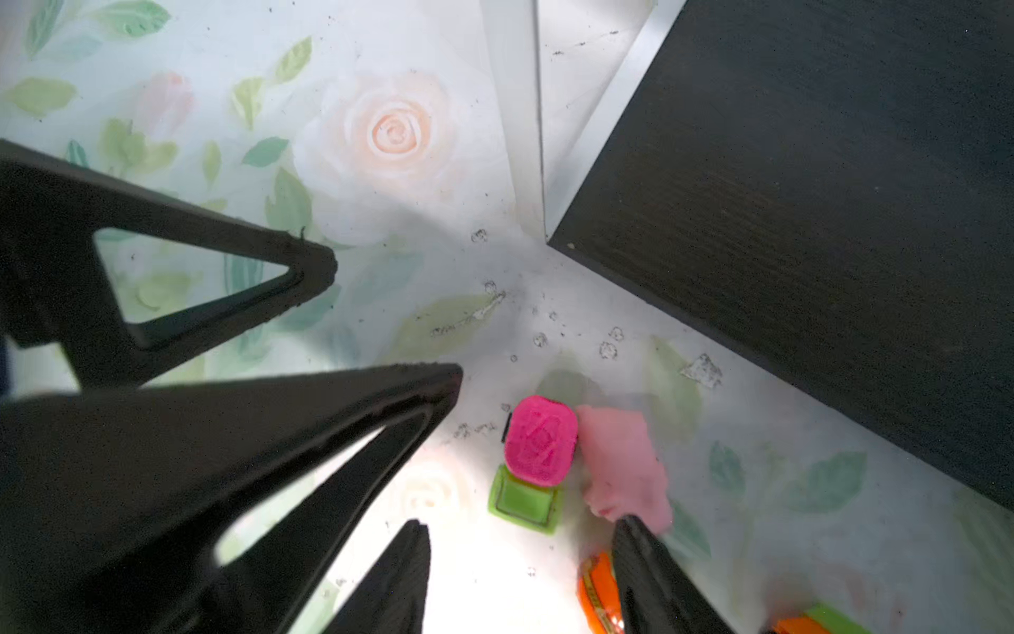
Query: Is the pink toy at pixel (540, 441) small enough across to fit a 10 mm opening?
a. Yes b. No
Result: b.
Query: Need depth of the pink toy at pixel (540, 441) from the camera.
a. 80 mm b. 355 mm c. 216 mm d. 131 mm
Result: d.
